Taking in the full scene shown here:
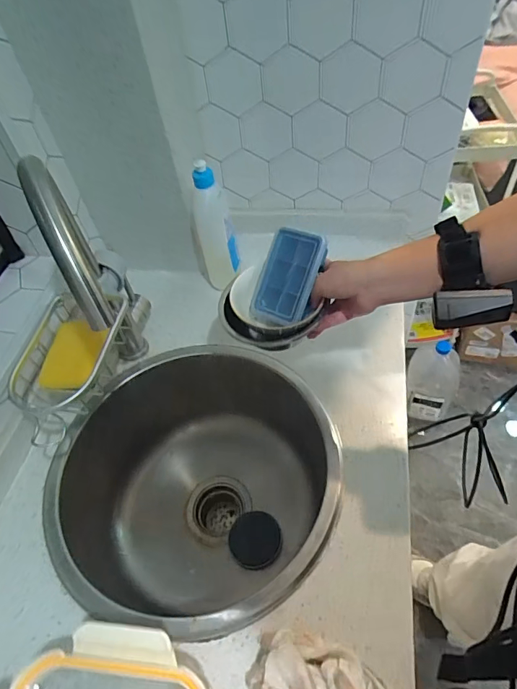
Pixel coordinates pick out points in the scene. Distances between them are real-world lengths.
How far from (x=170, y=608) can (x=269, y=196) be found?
707 millimetres

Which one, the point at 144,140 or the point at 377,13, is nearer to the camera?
the point at 377,13

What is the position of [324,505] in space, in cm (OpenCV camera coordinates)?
(8.1, 19.8, 54.8)

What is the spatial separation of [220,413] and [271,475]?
0.494 ft

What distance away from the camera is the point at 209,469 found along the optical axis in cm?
81.3

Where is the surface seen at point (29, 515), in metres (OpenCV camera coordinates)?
(-0.298, 0.222, 0.581)

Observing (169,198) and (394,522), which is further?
(169,198)

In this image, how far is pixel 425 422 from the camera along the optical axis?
1.358 metres

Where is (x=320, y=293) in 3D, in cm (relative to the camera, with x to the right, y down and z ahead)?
(7.3, -6.0, 52.5)

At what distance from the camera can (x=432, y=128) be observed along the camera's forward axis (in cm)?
70.0

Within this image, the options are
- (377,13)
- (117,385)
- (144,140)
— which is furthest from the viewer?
(117,385)

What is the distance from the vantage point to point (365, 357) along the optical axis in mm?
684

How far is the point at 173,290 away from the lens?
0.809m

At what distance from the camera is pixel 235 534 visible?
2.320ft

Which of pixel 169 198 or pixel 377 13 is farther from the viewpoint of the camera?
pixel 169 198

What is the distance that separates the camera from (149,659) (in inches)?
15.28

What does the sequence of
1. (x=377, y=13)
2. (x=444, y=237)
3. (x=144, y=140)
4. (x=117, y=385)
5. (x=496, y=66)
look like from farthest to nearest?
1. (x=496, y=66)
2. (x=117, y=385)
3. (x=144, y=140)
4. (x=377, y=13)
5. (x=444, y=237)

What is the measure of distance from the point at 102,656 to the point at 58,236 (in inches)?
14.40

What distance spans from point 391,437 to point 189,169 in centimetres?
49.2

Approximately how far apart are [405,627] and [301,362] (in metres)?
0.350

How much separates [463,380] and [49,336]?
3.845 ft

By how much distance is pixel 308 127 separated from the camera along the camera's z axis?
719 millimetres

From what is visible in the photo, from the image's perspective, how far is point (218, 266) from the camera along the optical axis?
768 mm
